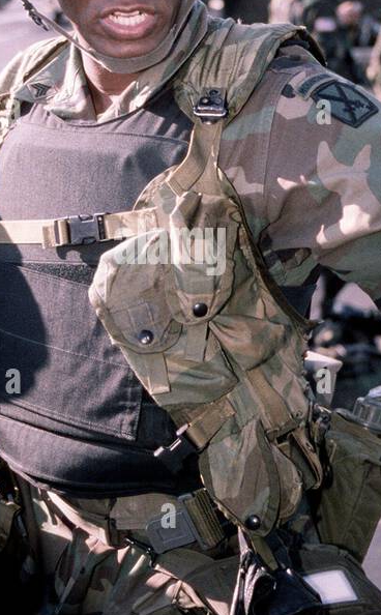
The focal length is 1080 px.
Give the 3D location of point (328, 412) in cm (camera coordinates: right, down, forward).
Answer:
(29, 22, 226)

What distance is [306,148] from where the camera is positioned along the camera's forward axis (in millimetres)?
1744

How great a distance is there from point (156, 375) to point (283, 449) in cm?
28

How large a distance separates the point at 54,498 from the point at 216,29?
965mm

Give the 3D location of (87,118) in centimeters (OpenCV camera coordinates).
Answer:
(-20, -37, 210)

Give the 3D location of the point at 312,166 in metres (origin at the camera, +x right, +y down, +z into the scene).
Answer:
(0.19, -0.23, 1.73)

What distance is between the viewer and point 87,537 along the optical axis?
210cm

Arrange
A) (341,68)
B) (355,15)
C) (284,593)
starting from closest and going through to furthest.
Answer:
(284,593) → (341,68) → (355,15)

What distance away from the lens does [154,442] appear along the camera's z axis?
1911mm

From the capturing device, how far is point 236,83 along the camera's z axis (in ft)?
6.03

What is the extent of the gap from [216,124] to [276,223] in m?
0.19

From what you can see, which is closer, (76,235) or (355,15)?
(76,235)

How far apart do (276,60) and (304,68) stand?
0.07m

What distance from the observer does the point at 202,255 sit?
179 centimetres

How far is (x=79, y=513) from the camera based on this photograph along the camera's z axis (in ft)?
6.86

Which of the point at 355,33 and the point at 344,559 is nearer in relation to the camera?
the point at 344,559

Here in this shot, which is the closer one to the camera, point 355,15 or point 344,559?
point 344,559

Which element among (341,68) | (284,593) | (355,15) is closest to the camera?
(284,593)

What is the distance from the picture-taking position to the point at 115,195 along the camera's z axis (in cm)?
192

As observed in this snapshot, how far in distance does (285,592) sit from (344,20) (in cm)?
878

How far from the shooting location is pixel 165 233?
1798 mm

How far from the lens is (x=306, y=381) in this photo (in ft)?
6.84

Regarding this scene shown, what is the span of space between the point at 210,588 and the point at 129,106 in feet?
2.93
